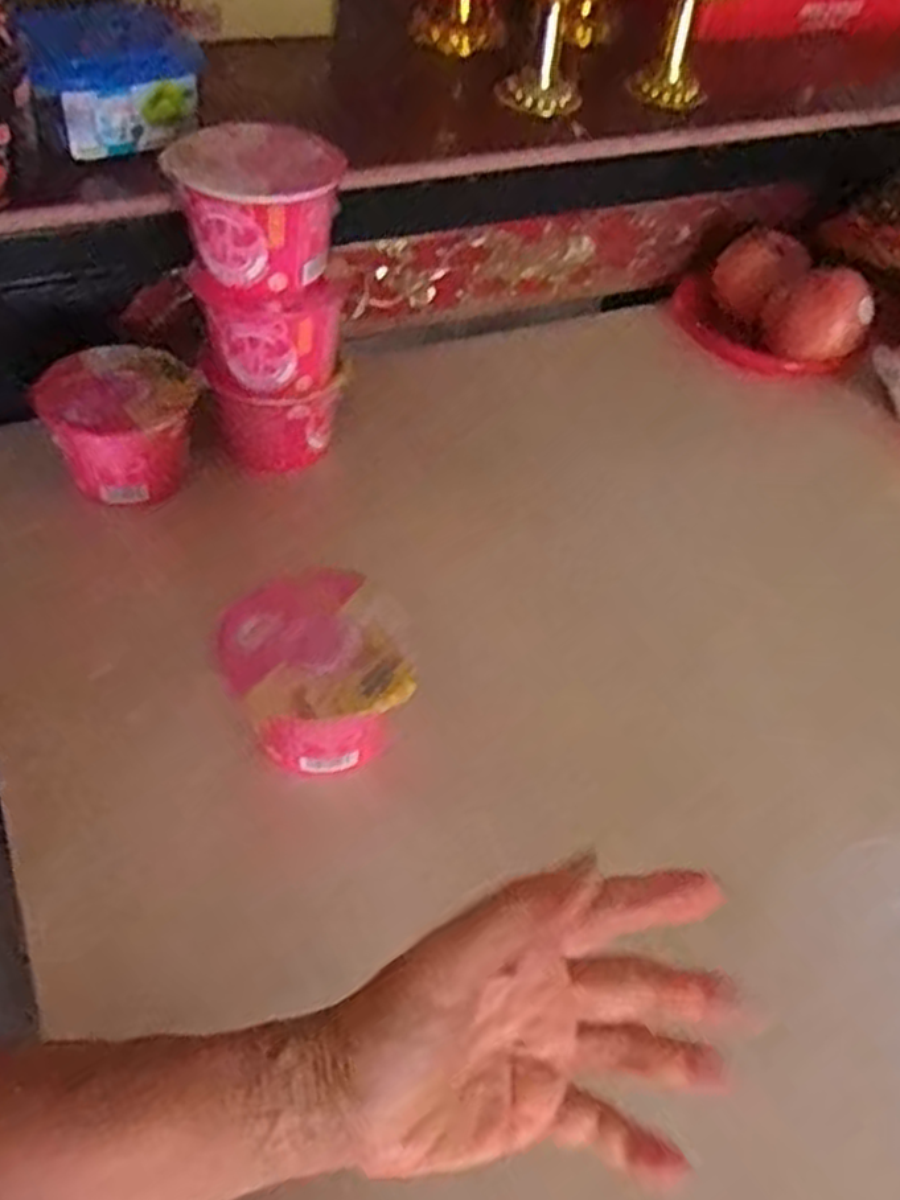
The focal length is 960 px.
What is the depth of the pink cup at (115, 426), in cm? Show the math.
Edge pixels: (28, 396), (200, 396)
Real size ≈ 11.3 cm
Size in pixels = 200 − 28 = 172 px
Distance from the camera = focal length × real size ÷ size in pixels = 960 × 11.3 ÷ 172 = 63.1 cm
